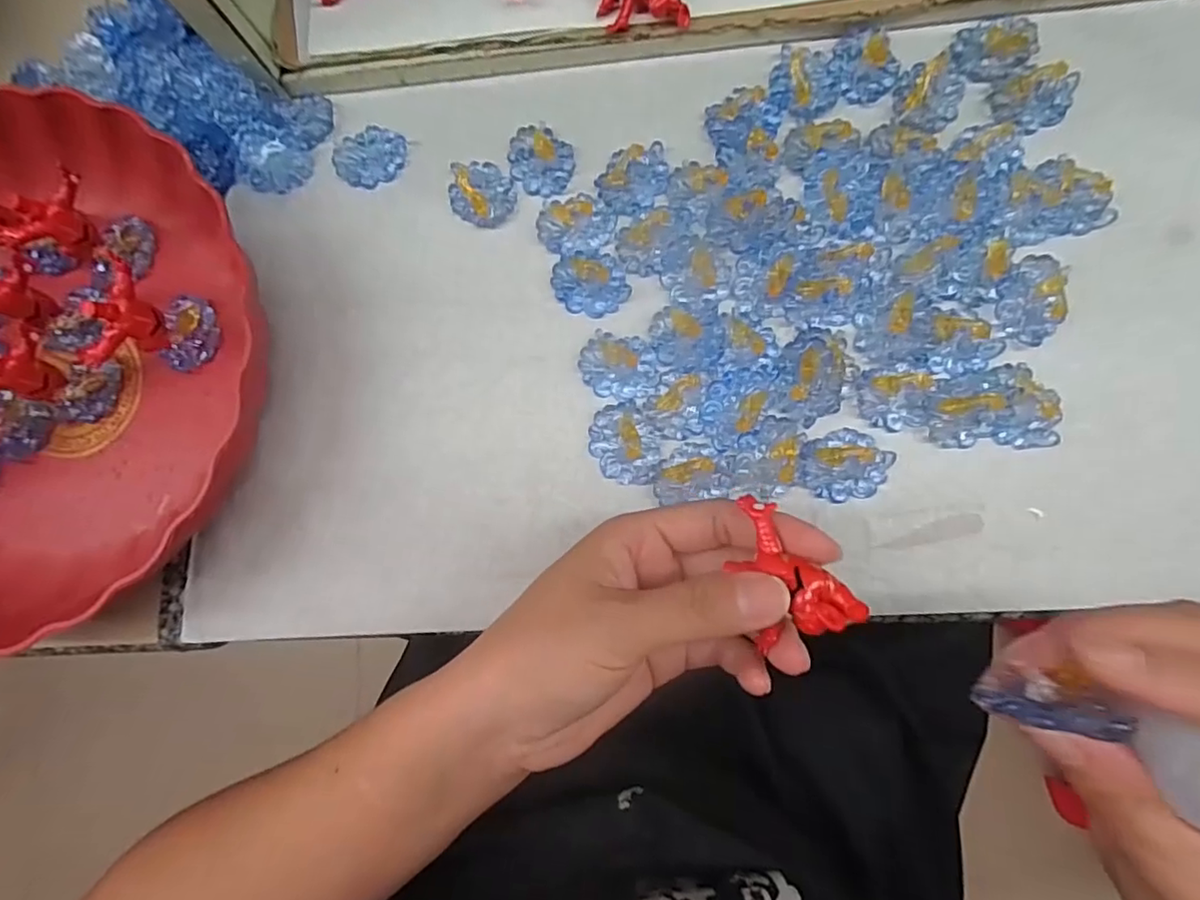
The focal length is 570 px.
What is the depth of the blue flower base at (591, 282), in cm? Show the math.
Endpoints: (551, 286), (630, 286)
Physical span ≈ 3.8 cm
Span in pixels = 630 - 551 = 79 px
Distance = focal length * physical span / span in pixels = 570 * 3.8 / 79 = 27.4 cm
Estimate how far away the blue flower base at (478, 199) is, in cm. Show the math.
Endpoints: (448, 195), (517, 195)
Physical span ≈ 3.4 cm
Span in pixels = 517 - 448 = 69 px
Distance = focal length * physical span / span in pixels = 570 * 3.4 / 69 = 28.1 cm
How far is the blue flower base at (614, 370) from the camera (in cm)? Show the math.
Endpoints: (578, 364), (656, 364)
Physical span ≈ 3.6 cm
Span in pixels = 656 - 578 = 78 px
Distance = focal length * physical span / span in pixels = 570 * 3.6 / 78 = 26.3 cm
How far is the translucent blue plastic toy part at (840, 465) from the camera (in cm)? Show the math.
Endpoints: (798, 461), (894, 461)
Physical span ≈ 4.2 cm
Span in pixels = 894 - 798 = 96 px
Distance = focal length * physical span / span in pixels = 570 * 4.2 / 96 = 24.9 cm
